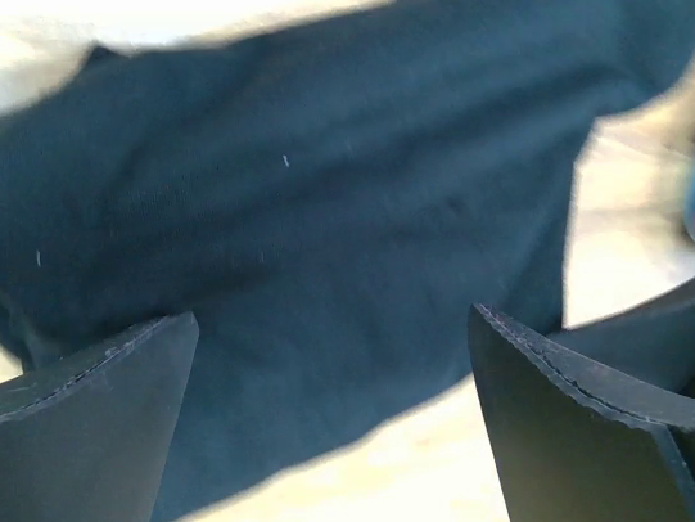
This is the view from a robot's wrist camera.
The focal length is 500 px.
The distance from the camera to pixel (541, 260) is 29 centimetres.
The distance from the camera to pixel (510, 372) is 11 centimetres.
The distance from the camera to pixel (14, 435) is 7 centimetres.
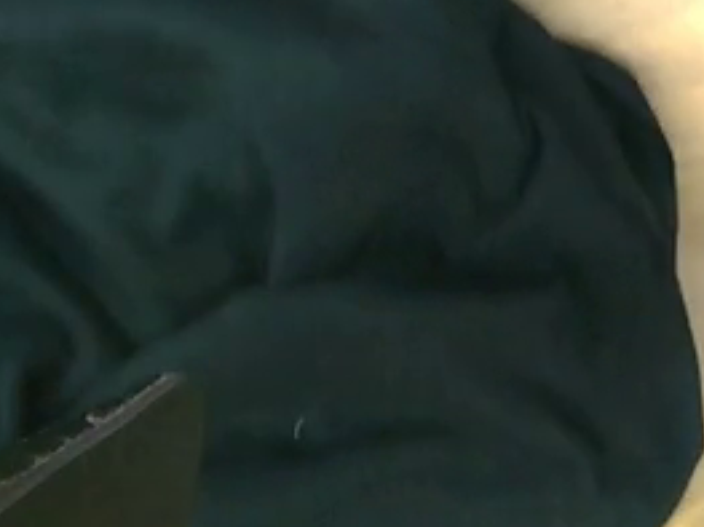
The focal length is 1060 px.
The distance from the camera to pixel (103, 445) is 12 centimetres.
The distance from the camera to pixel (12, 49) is 28 centimetres.
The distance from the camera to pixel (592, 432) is 26 centimetres.
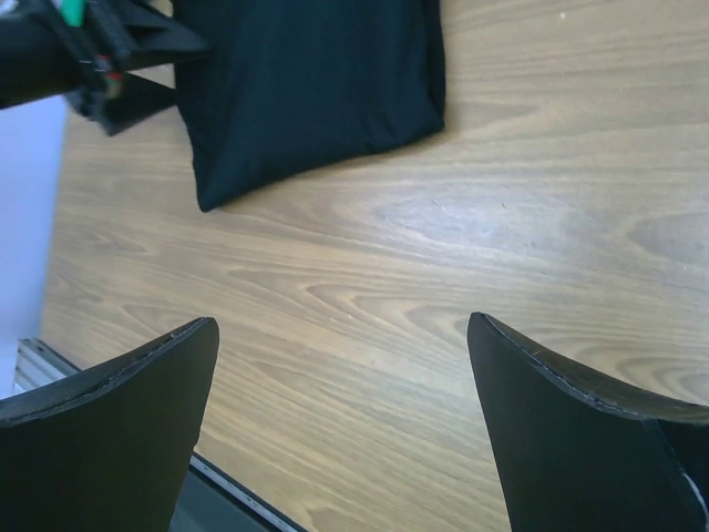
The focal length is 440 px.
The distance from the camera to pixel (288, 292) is 36 centimetres.
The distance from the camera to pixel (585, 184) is 23 centimetres.
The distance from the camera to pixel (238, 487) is 38 centimetres.
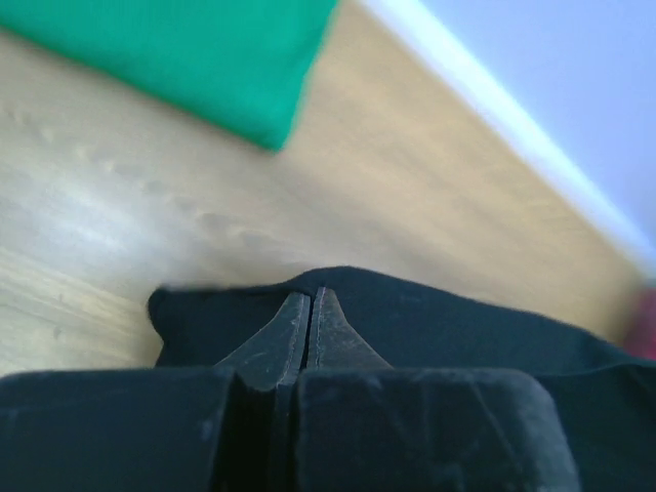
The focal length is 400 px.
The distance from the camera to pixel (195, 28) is 35 centimetres.
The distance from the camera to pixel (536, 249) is 59 centimetres.
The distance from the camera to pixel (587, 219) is 67 centimetres.
